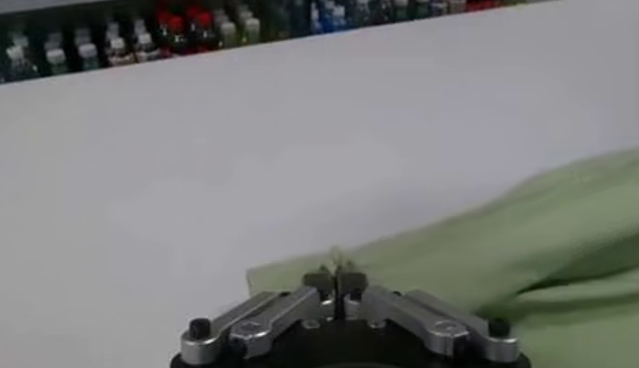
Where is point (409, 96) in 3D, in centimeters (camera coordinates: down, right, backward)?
(-8.5, 8.7, -44.0)

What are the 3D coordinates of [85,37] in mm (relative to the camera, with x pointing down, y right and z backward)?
(-384, -617, -1153)

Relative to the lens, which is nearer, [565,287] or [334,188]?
[565,287]

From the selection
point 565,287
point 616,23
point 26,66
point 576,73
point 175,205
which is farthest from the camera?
point 26,66

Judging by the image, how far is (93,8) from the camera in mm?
1245

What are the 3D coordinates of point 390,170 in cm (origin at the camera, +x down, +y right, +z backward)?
(-1.1, 5.4, -34.9)

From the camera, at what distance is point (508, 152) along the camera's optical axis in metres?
0.371

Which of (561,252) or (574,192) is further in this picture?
(574,192)

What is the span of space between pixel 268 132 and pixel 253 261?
14.6cm

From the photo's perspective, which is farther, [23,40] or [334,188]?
[23,40]

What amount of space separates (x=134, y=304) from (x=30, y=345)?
53 mm

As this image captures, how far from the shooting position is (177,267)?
10.67 inches

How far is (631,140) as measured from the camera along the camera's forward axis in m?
0.388

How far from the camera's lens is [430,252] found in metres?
0.278

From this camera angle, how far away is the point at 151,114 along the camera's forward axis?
1.336 ft

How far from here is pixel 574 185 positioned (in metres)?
0.327

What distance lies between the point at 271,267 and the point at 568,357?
0.165 metres

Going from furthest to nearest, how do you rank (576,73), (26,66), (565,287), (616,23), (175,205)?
(26,66) > (616,23) > (576,73) > (175,205) > (565,287)

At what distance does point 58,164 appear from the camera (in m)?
0.347

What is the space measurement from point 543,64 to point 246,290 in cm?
42.5

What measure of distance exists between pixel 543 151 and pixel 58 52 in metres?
1.120

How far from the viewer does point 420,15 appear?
1440mm

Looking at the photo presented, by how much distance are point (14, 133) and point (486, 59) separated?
48.0cm
